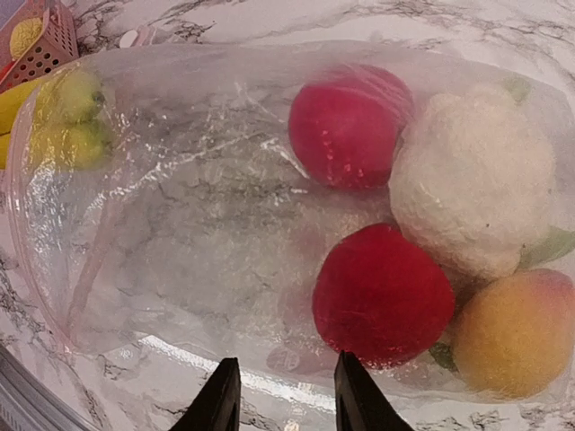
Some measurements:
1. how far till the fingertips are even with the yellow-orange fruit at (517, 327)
About 1.4 centimetres
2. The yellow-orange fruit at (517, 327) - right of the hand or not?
Yep
